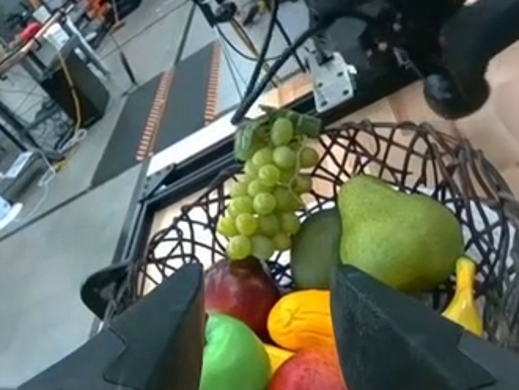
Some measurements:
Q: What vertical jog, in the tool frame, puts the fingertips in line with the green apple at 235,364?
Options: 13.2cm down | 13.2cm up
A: 13.2cm down
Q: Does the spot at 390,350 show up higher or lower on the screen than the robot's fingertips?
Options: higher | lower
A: lower
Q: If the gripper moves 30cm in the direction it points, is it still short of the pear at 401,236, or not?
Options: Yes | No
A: No
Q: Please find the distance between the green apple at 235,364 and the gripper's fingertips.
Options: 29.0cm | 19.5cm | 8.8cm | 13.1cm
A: 19.5cm
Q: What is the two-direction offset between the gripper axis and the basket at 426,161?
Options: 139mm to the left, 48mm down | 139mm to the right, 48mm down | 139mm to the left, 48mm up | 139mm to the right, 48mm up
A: 139mm to the right, 48mm down
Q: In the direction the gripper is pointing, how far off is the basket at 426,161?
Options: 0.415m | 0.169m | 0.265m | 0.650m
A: 0.265m
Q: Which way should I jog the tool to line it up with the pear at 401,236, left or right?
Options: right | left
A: right
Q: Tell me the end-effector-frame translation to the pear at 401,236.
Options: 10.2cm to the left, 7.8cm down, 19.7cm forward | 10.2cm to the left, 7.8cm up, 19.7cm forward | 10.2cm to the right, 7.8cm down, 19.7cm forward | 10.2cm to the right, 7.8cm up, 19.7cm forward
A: 10.2cm to the right, 7.8cm down, 19.7cm forward
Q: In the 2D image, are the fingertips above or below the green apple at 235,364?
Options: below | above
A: above
